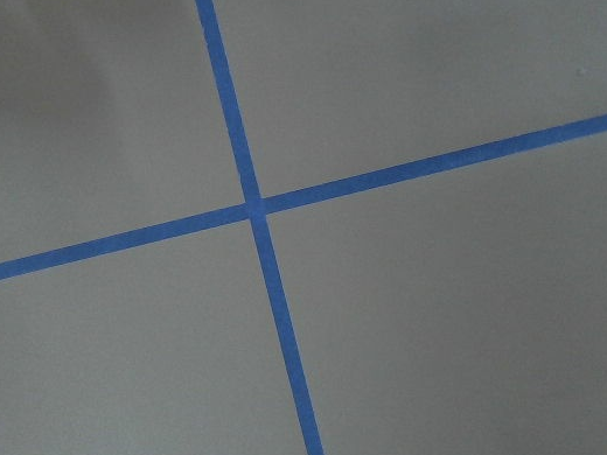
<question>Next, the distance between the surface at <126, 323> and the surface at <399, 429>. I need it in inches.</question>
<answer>7.1 inches</answer>
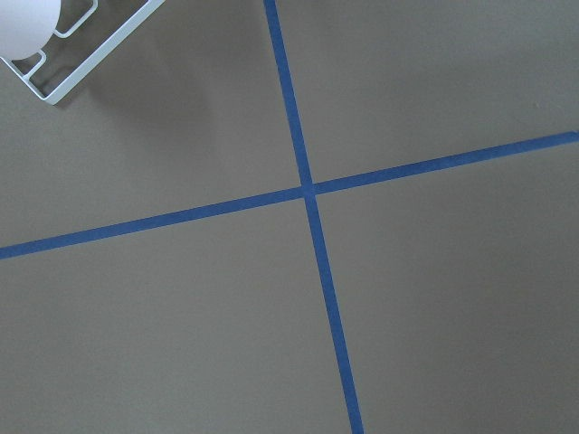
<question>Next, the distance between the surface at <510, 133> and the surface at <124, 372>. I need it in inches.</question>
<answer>15.3 inches</answer>
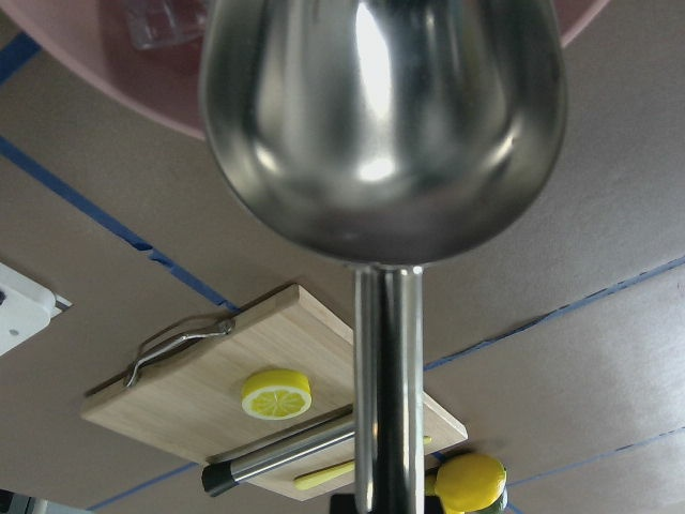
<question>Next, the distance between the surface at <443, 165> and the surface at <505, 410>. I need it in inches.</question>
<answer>20.4 inches</answer>
